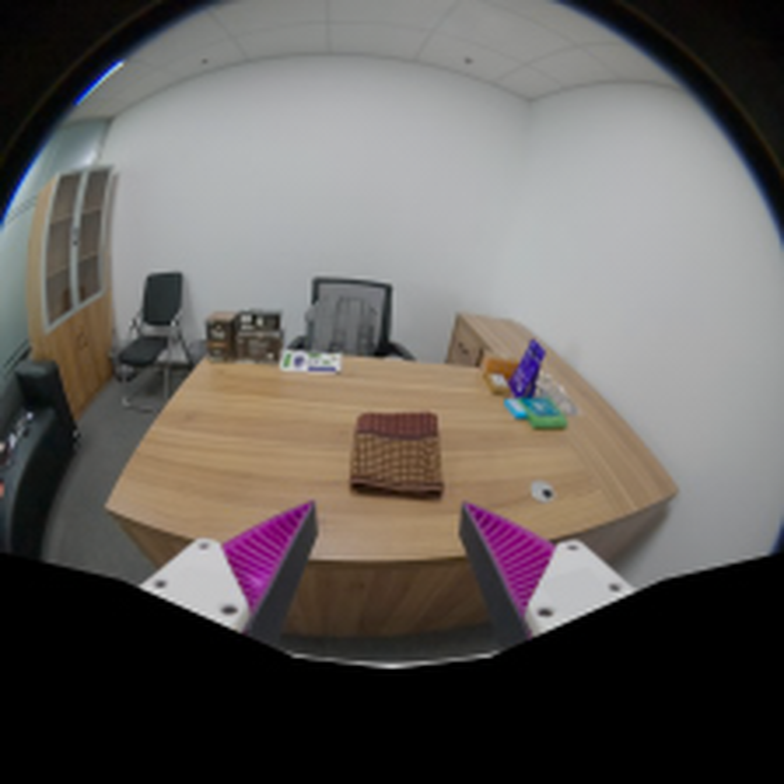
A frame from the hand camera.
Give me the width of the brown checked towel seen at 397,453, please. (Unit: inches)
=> 6.7 inches
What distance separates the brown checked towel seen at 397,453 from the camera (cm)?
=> 62.0 centimetres
